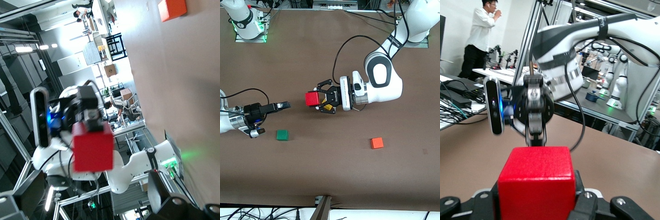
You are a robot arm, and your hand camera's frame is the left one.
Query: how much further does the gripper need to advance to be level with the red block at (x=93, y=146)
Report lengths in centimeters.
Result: About 8 cm.
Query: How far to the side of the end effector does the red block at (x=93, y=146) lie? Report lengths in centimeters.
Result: Left: 1 cm.
